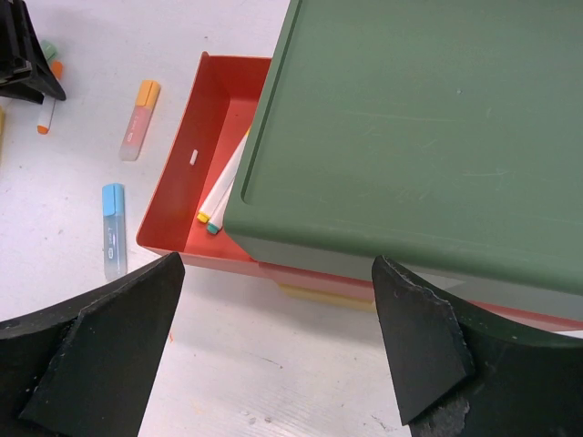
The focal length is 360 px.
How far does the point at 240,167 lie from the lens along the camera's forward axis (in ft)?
0.59

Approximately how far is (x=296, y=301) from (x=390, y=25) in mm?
262

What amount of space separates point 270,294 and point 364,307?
9.8 centimetres

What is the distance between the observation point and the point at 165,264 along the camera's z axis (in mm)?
132

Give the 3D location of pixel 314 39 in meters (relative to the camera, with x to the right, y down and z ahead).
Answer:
(0.013, -0.107, 0.206)

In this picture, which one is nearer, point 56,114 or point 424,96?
point 424,96

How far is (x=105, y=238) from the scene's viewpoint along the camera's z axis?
0.42 meters

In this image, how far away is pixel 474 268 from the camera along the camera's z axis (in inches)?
6.01

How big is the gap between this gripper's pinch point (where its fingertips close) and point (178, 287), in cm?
4.2

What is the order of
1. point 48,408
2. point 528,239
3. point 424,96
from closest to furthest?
point 48,408, point 528,239, point 424,96

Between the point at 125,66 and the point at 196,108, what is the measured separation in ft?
0.92

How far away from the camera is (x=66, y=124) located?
19.29 inches

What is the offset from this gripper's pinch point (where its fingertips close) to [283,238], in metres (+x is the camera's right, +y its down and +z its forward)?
(0.002, -0.010, 0.023)

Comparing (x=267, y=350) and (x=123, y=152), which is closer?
(x=267, y=350)

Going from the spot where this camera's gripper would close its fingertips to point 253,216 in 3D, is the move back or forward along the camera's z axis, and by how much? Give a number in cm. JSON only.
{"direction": "forward", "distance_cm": 2.4}

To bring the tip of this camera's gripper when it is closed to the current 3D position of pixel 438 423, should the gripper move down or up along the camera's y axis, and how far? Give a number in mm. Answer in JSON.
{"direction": "down", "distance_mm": 32}

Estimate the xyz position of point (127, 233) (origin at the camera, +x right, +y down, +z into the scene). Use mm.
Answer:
(-195, 11, 422)

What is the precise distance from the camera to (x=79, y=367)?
0.258ft

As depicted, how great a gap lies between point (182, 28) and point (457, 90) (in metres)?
0.47

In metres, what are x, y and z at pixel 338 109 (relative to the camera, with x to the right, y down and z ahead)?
(0.025, -0.060, 0.187)

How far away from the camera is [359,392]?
1.095ft

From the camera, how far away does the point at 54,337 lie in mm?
70

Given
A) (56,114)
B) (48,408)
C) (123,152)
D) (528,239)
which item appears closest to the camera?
(48,408)

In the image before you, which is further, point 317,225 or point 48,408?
point 317,225

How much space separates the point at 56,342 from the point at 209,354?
1.033 ft

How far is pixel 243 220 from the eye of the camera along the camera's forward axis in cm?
17.3

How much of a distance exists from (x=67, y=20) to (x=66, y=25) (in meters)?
0.01
